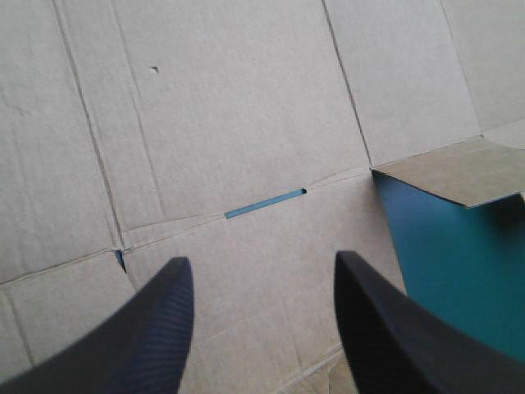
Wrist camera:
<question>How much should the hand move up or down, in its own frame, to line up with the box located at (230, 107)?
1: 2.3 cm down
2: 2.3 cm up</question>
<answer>2</answer>
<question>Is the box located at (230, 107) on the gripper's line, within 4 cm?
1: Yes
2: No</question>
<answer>1</answer>
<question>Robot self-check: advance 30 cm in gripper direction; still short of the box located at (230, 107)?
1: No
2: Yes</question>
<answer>1</answer>
